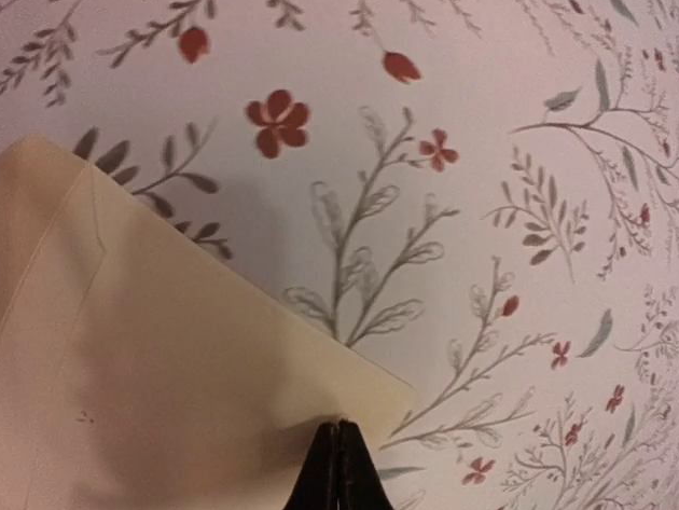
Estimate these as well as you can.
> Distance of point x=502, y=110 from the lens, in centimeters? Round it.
around 11cm
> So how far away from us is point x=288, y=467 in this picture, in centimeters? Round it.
around 9cm
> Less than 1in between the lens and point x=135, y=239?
nope
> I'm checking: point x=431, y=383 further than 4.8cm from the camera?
yep
